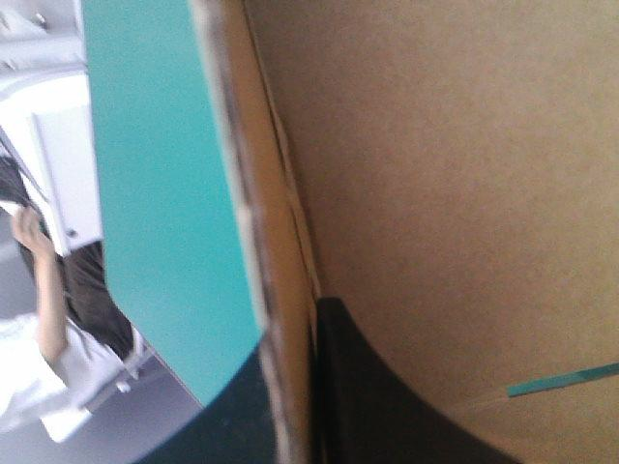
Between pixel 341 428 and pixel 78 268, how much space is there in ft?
5.377

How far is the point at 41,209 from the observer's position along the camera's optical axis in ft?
4.822

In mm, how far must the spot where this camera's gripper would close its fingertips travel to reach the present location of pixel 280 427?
54

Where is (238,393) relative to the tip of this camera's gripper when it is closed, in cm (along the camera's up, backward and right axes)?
(0.2, 4.3, -1.2)

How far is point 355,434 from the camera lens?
0.210ft

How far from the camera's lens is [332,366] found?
85 millimetres

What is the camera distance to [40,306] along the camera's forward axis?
4.941 feet

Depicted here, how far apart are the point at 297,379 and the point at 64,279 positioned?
1.660m

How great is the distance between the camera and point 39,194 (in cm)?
143.3

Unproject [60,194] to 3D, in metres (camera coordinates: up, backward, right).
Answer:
(0.040, -1.429, -0.726)

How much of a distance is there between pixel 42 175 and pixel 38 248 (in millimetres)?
251

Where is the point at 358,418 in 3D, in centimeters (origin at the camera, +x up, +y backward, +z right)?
(-3.0, -6.8, 0.7)

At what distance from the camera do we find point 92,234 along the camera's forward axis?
1530mm

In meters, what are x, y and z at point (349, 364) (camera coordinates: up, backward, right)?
(-0.028, -0.085, 0.008)

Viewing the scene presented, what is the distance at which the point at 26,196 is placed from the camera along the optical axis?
59.64 inches

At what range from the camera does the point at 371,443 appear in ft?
0.202

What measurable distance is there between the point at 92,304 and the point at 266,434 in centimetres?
168.1

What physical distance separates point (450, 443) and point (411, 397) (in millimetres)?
14

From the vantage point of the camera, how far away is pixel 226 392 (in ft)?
0.254
